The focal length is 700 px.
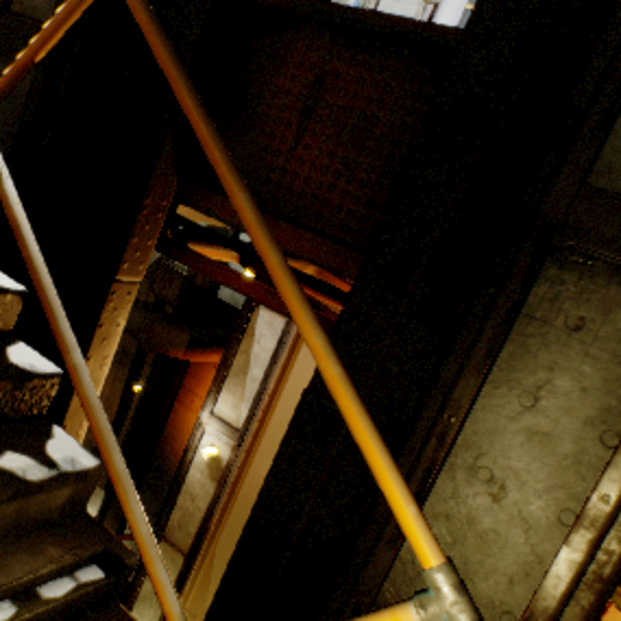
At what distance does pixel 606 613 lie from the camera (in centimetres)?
860

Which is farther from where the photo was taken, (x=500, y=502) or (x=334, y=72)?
(x=334, y=72)

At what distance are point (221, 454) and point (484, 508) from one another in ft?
17.9

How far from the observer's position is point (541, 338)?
247 cm

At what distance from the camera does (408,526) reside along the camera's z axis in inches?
85.8

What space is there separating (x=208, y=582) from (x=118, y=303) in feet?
16.2

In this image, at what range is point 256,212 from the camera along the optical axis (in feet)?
7.97

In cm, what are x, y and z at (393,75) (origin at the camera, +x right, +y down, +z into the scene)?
(35, -110, 338)

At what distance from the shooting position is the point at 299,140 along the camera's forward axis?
3.58 m

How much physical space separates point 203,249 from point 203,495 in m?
3.95

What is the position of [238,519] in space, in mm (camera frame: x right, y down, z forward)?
(-824, 2249, 7506)

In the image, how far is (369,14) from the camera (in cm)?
356

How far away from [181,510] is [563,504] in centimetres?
615

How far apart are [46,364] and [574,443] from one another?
6.82 feet

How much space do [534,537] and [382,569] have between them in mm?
524

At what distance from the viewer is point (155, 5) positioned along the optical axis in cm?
355

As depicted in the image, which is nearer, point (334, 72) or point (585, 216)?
point (585, 216)

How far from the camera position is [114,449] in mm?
2690

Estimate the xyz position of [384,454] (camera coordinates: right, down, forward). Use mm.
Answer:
(203, 440, 2225)

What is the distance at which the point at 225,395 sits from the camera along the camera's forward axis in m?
7.68
